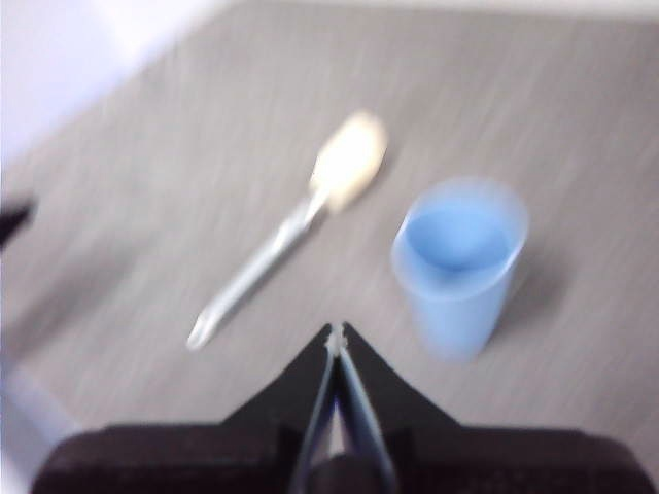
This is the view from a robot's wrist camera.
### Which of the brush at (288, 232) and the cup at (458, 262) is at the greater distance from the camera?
brush

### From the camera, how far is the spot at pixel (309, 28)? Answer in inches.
33.2

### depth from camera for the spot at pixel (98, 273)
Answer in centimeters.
53.4

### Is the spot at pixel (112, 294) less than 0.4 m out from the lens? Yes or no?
No.

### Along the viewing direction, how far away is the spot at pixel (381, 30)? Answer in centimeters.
78.2

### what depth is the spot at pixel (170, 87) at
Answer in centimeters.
80.4

